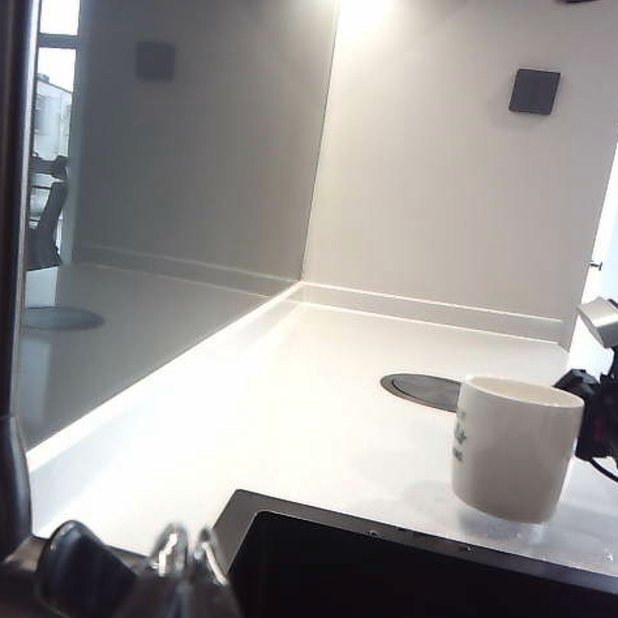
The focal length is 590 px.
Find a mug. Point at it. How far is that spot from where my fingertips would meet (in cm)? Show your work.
Where the fingertips would meet: pixel (190, 551), depth ~ 9.5 cm
Mug: pixel (516, 429), depth ~ 43.9 cm
Ahead = object depth - fingertip depth = 43.9 - 9.5 = 34.4 cm
Right of the fingertips ~ 20.8 cm
Down from the fingertips ~ 4.7 cm
Total distance = sqrt(ahead**2 + right**2 + down**2) = sqrt(34.4**2 + 20.8**2 + 4.7**2) = 40.5 cm
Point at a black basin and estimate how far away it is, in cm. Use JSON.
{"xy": [308, 566], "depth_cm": 45.2}
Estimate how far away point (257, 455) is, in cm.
56.7
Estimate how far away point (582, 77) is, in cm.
118.4
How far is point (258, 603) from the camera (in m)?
0.456
